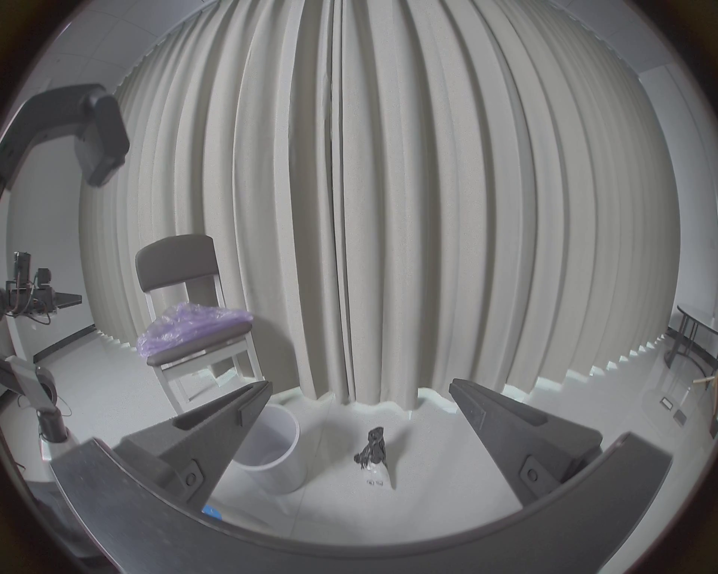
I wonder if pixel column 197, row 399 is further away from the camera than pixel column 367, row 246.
Yes
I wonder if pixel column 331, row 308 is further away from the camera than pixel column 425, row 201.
Yes
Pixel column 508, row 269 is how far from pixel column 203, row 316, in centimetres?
111.5 centimeters
